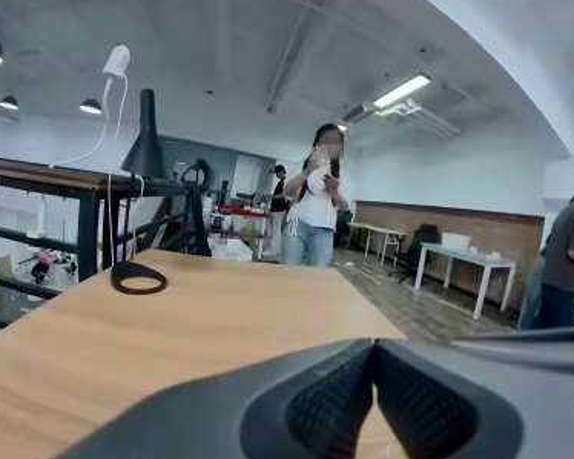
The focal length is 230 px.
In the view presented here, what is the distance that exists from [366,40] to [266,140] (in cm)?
354.3

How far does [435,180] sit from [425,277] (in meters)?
1.833

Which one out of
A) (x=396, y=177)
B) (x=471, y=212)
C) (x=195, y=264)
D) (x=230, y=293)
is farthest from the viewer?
(x=396, y=177)

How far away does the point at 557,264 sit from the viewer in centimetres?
75.2

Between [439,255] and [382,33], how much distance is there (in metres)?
3.554

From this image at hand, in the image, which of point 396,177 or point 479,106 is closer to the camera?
point 479,106

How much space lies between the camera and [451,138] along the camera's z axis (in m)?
3.157

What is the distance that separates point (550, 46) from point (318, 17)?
2701 mm

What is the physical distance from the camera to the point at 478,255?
7.498 feet

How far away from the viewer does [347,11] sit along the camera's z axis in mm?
1982

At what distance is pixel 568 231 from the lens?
70.0 cm

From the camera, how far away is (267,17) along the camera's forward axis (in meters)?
2.599

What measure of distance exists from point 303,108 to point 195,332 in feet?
19.327

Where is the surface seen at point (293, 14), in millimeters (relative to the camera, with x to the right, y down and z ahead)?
(-132, -2776, 2427)

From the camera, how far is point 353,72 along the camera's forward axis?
10.913 feet

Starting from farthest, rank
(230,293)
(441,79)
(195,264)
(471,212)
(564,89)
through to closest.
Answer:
(471,212) > (441,79) > (564,89) > (195,264) > (230,293)

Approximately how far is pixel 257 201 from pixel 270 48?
3270 mm

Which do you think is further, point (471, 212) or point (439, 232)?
point (439, 232)

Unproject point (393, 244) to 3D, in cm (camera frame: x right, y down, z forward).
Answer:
(213.9, 33.2, 434.1)

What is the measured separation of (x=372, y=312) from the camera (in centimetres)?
60.6

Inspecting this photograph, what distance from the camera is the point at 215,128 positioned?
5.465 meters

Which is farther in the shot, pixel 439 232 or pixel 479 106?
pixel 439 232

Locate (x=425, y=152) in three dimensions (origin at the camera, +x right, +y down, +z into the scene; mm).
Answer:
(2612, -1538, 3771)
